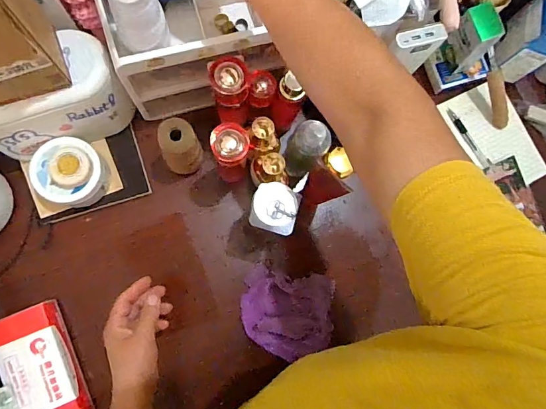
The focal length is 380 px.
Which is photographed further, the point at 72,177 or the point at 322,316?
the point at 322,316

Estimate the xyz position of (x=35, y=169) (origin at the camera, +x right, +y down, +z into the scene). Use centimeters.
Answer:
(-33.2, -4.8, 53.8)

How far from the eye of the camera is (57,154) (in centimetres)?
53.0

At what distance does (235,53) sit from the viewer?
0.504 metres

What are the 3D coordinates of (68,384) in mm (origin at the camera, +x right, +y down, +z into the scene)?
(-279, 246, 522)

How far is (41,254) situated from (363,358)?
0.526 metres

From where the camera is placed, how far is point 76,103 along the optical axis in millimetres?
505

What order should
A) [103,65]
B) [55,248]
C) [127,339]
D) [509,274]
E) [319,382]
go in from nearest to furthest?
[509,274] → [319,382] → [127,339] → [103,65] → [55,248]

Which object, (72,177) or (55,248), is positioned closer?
(72,177)

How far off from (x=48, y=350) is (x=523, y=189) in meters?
0.779

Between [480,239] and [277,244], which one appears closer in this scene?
[480,239]

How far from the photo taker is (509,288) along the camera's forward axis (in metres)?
0.225

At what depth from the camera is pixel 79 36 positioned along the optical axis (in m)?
0.492

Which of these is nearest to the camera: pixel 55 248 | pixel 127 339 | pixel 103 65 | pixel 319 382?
pixel 319 382

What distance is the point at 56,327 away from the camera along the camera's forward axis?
0.534 meters

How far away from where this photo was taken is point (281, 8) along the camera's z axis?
341mm

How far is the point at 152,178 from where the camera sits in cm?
61.8

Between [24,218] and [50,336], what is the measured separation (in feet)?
0.613

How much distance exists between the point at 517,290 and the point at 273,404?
0.227 m

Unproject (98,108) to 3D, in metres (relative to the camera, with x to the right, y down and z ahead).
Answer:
(-0.239, -0.131, 0.526)

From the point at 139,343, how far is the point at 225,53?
36.4 cm

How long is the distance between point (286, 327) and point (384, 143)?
369mm

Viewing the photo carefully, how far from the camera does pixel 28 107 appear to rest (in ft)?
1.579
